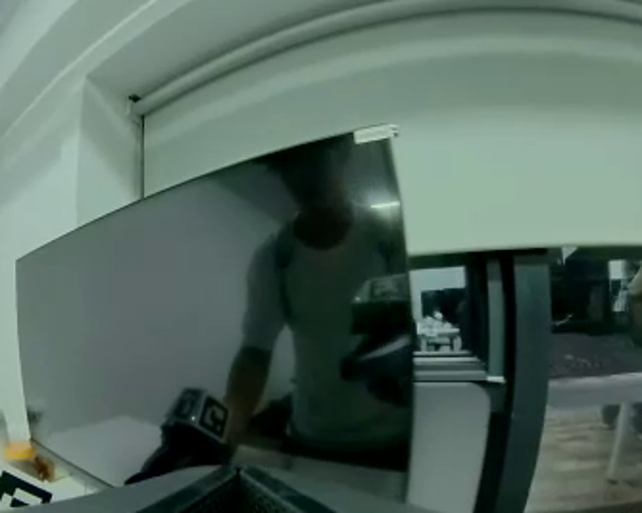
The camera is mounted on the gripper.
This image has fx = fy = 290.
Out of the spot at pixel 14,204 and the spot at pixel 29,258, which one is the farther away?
spot at pixel 14,204
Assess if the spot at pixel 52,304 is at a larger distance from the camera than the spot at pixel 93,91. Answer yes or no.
no
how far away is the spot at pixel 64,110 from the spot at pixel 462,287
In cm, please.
116.3
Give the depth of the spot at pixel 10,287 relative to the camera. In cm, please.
68.4
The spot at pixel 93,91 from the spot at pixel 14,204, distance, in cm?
54.3
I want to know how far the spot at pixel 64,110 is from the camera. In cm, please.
64.4
